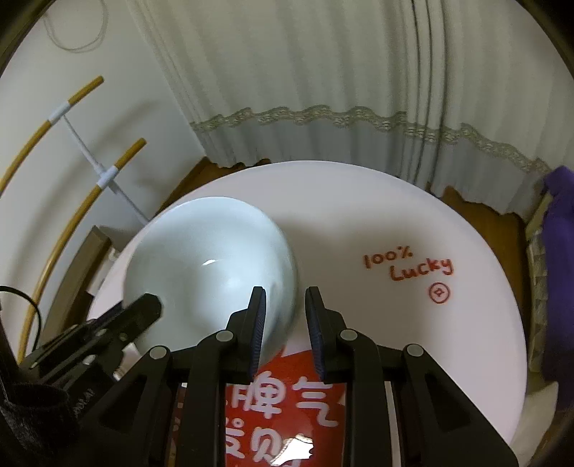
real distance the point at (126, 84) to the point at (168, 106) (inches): 14
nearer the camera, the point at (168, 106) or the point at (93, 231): point at (93, 231)
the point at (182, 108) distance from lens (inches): 43
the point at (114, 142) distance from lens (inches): 35
